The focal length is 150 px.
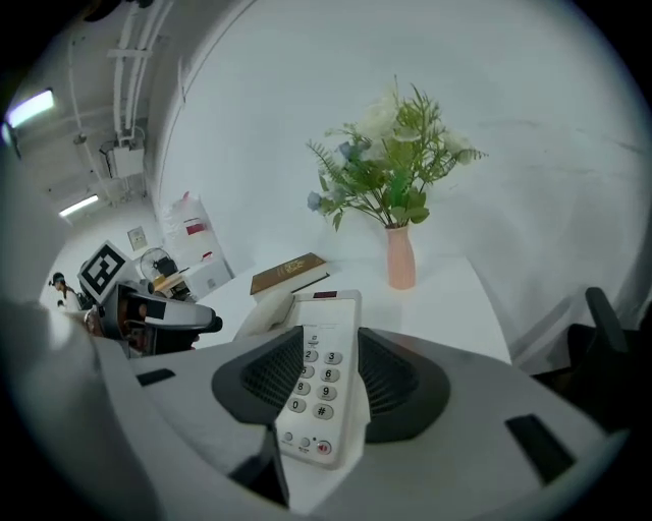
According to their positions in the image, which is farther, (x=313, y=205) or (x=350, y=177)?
(x=313, y=205)

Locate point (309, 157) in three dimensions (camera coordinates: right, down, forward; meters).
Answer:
(-0.049, -0.296, 0.416)

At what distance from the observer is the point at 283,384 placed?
84 millimetres

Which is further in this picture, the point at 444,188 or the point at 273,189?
the point at 273,189

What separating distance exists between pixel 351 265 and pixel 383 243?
0.377ft

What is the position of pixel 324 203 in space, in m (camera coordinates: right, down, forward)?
(-0.002, -0.110, 0.312)

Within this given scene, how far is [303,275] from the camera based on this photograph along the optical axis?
1.369 feet

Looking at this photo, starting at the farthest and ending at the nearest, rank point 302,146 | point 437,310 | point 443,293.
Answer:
point 302,146
point 443,293
point 437,310

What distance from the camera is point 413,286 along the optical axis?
289 mm

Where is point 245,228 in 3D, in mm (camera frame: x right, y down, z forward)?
(-414, -140, 735)

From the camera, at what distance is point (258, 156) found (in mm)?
503

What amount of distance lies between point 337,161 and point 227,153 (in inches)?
27.61

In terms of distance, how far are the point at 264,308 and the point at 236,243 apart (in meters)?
0.788

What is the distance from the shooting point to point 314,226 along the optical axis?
516mm

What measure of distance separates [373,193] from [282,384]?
26.1cm

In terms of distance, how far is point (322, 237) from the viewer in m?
0.519

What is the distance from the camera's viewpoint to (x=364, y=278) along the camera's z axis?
380 mm

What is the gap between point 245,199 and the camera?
643 millimetres

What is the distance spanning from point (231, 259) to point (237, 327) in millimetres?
805

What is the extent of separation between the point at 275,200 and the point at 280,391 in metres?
0.583

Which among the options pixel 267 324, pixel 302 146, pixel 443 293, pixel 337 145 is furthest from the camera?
pixel 302 146

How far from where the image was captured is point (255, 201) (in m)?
0.615

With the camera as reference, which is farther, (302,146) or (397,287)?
(302,146)
